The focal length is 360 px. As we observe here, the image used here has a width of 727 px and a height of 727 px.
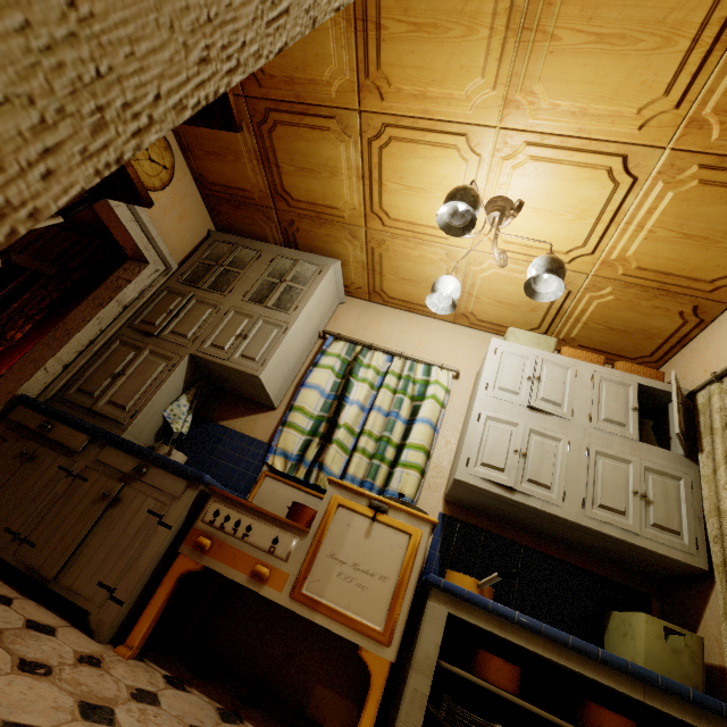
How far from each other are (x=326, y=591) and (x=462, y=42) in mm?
2744

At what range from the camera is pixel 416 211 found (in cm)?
263

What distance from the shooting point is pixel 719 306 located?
234 cm

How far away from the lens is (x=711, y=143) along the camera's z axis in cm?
175

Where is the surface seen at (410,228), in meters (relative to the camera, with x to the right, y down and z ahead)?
(0.36, -1.02, 2.77)

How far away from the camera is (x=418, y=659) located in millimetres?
1564

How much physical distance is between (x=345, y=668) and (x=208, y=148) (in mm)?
3706

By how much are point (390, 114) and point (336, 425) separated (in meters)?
2.07

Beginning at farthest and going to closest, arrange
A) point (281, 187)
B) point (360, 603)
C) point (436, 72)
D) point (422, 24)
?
1. point (281, 187)
2. point (436, 72)
3. point (422, 24)
4. point (360, 603)

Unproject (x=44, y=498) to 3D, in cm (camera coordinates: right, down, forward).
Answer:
(-176, 74, 200)

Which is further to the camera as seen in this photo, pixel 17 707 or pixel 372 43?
pixel 372 43

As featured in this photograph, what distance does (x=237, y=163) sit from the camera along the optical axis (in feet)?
9.49

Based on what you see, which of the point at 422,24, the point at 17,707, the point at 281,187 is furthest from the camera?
the point at 281,187

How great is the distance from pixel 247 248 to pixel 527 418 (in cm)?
277

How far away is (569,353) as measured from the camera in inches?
107

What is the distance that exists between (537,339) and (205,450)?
8.82ft

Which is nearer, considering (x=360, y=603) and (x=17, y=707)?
(x=17, y=707)

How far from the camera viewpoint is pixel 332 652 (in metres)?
2.09

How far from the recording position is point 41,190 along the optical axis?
0.37m

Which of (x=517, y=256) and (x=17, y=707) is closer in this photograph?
(x=17, y=707)

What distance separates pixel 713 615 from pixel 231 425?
10.1 feet

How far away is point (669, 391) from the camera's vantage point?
94.0 inches

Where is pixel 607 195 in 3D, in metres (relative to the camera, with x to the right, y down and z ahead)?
(1.40, -0.96, 2.09)
